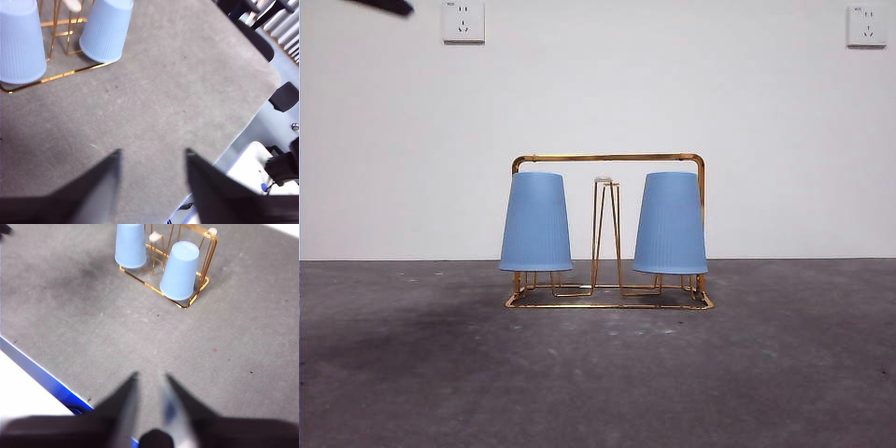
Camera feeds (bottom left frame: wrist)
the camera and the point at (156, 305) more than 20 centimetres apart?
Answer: yes
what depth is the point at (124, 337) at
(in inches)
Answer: approx. 19.1 inches
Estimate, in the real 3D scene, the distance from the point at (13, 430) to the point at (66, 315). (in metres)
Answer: approx. 0.487 metres
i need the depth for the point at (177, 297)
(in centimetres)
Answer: approx. 48.2 centimetres
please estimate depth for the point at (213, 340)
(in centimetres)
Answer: approx. 49.2 centimetres
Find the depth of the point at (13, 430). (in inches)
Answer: approx. 2.1 inches
